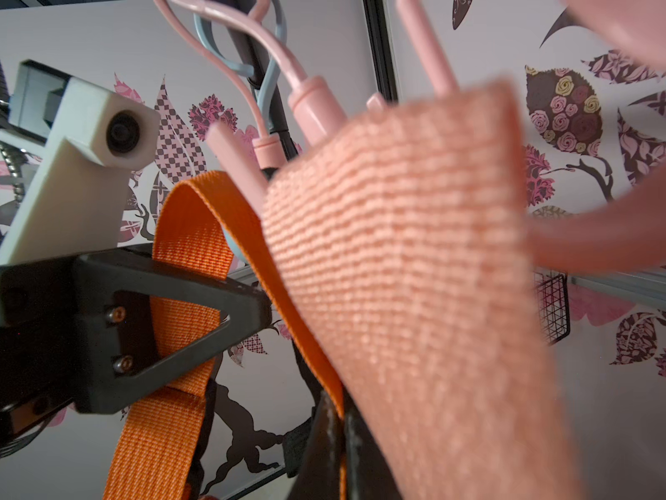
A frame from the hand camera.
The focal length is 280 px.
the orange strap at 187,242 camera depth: 13.6 cm
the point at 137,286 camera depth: 12.6 cm
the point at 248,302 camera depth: 12.6 cm
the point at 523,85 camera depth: 36.2 cm
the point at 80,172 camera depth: 13.5 cm
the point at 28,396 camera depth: 12.0 cm
